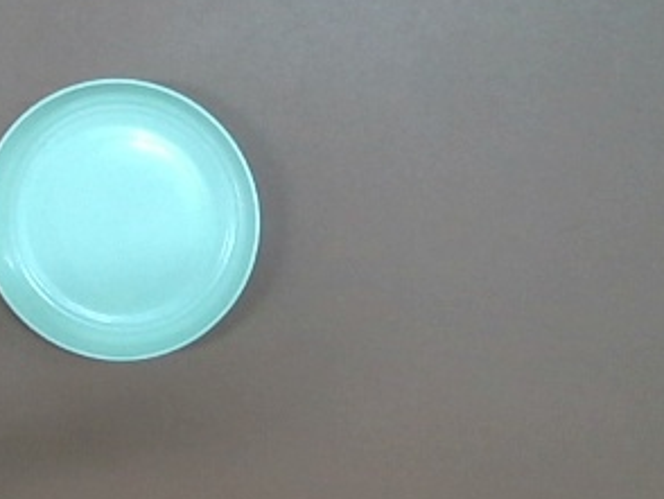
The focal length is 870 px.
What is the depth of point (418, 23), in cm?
60.4
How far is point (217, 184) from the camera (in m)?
0.61
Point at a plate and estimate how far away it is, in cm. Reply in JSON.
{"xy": [118, 190], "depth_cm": 62.0}
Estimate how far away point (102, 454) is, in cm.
67.8
